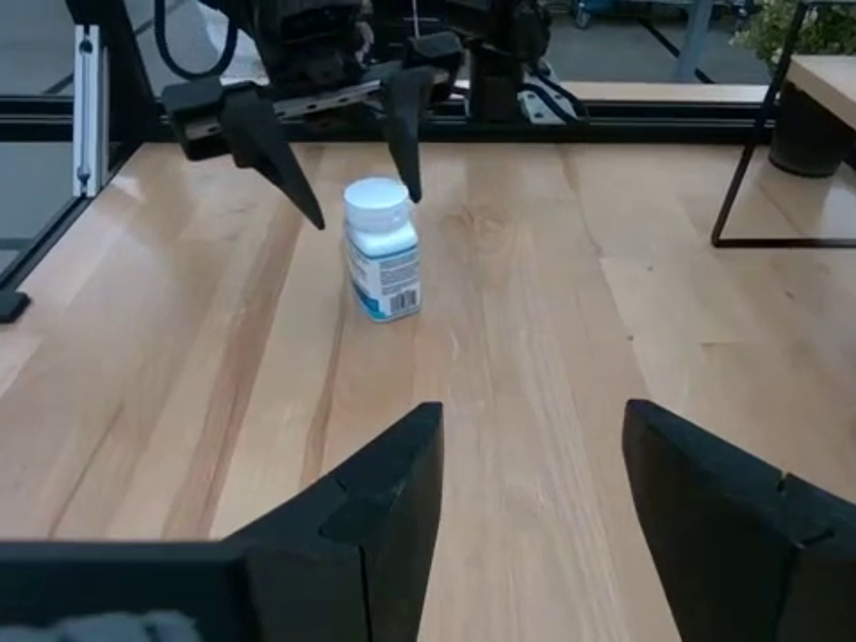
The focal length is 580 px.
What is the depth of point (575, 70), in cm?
308.7
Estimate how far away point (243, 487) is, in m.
0.289
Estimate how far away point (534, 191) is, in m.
0.526
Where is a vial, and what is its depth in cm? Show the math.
Pixel: (380, 239)
Endpoints: (374, 177), (390, 320)
Apparent size = sqrt((390 - 374)^2 + (320 - 177)^2) = 144 px
Physical size ≈ 9.3 cm
Depth = focal length * physical size / apparent size = 580 * 9.3 / 144 = 37.5 cm
